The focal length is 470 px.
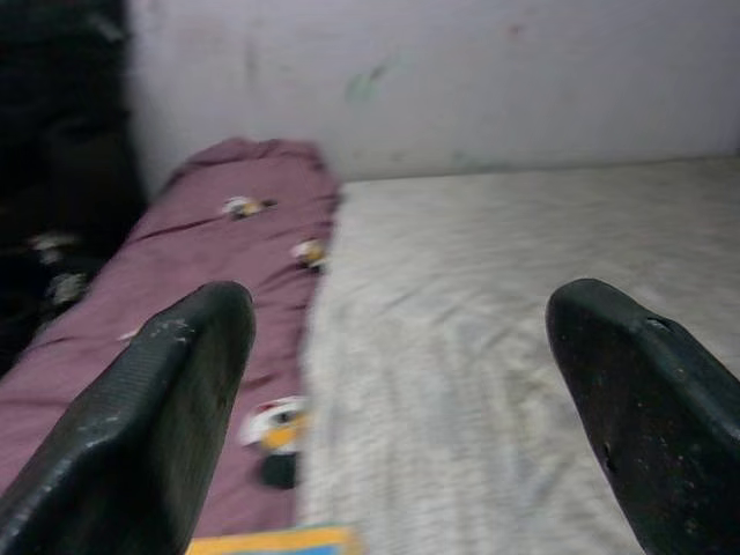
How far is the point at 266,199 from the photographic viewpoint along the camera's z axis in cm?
118.4

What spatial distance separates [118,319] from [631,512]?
86.4cm

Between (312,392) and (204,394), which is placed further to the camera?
(312,392)

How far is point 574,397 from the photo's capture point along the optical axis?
91mm

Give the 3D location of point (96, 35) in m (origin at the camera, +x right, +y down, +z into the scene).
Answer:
(-0.638, -0.558, 1.083)

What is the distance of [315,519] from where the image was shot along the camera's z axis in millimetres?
475

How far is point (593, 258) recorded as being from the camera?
0.913 m

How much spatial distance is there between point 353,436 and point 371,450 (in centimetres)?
3.1

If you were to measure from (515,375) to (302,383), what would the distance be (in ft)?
0.953

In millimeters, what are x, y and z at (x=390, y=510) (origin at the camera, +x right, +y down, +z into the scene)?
(18, 240, 481)

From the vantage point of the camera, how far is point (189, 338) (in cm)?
7.1

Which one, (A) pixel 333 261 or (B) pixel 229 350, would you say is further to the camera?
(A) pixel 333 261

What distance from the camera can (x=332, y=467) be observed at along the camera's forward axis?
20.96 inches

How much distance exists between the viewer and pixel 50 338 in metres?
0.774

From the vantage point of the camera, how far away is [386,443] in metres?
0.556

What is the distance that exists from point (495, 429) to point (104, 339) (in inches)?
24.19

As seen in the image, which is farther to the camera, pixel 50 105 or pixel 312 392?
pixel 50 105
